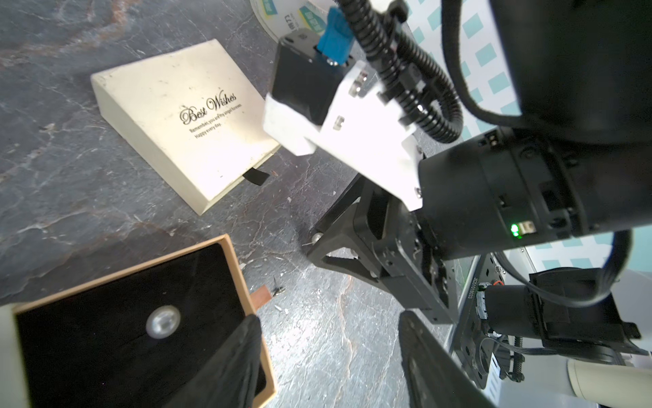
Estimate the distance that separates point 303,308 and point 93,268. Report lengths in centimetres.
It comes to 13.1 centimetres.
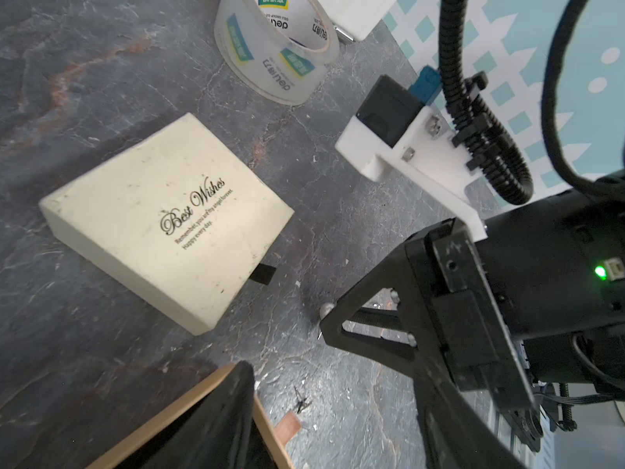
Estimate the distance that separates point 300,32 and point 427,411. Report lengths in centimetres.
It comes to 30.6 centimetres.
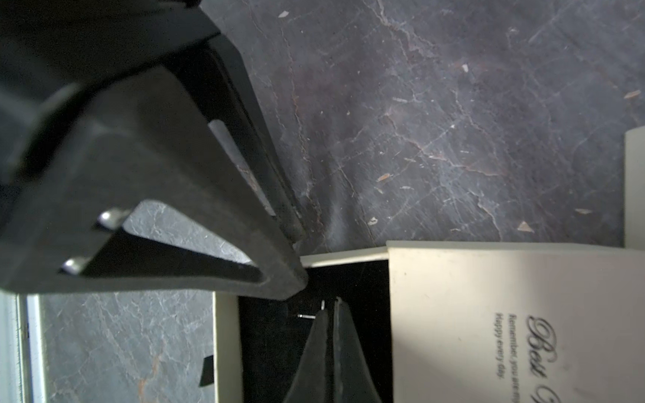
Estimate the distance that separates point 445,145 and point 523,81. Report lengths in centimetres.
It comes to 4.6 centimetres.
